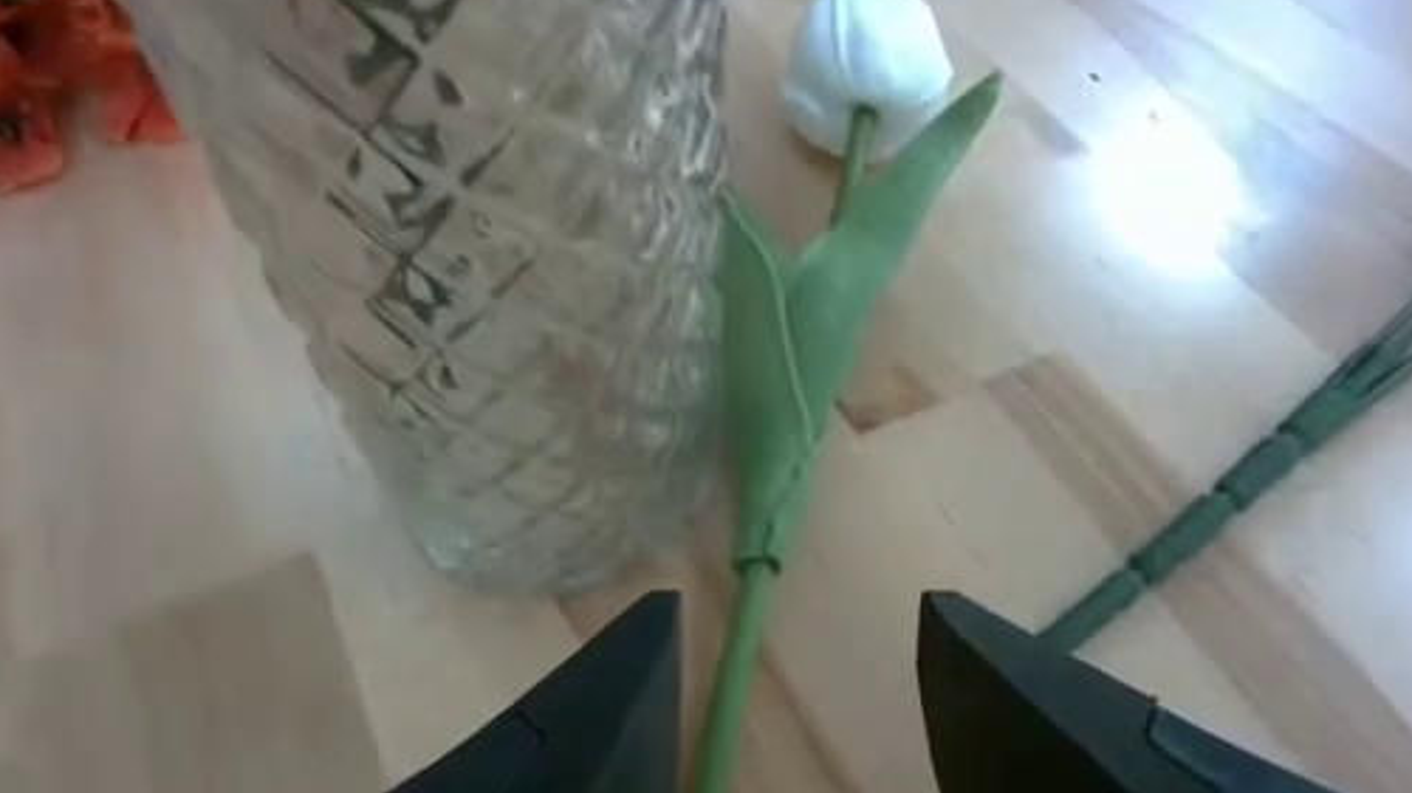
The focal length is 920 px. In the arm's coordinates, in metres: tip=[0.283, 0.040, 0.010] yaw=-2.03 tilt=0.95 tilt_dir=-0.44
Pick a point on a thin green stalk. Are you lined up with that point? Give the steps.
Thin green stalk: pixel (724, 729)
Where the gripper would land if lowered vertically: (814, 708)
Offset right in the image ≈ -0.013 m
Offset up in the image ≈ -0.004 m
Image right, in the arm's axes = (cos(yaw), sin(yaw)) = (cos(-2.03), sin(-2.03)) = (-0.443, -0.896)
Image up, in the arm's axes = (-sin(yaw), cos(yaw)) = (0.896, -0.443)
Move = offset right × image right + offset up × image up = -0.013 × (-0.443, -0.896) + (-0.004) × (0.896, -0.443) = (0.002, 0.013) m
Goal = tip + move = (0.283, 0.040) + (0.002, 0.013) = (0.285, 0.053) m
Distance to move = √(0.002² + 0.013²) = 0.013 m
Lined up (within 0.02 m)? 0.013 < 0.02, so yes
